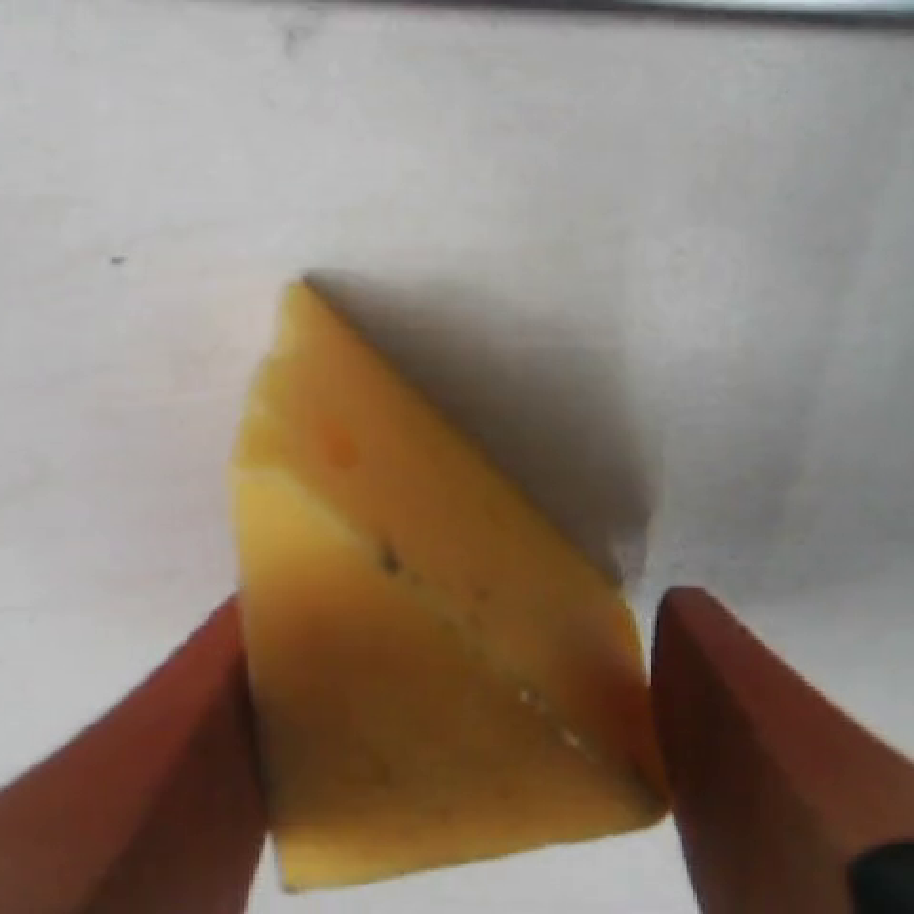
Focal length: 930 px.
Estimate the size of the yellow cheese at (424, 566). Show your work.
Real size ≈ 5.8 cm
Opposite edges: (390, 367), (475, 857)
Size in pixels = sqrt((475 - 390)^2 + (857 - 367)^2) = 497 px
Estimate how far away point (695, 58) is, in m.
0.095
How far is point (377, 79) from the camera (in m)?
0.094
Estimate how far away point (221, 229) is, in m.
0.102
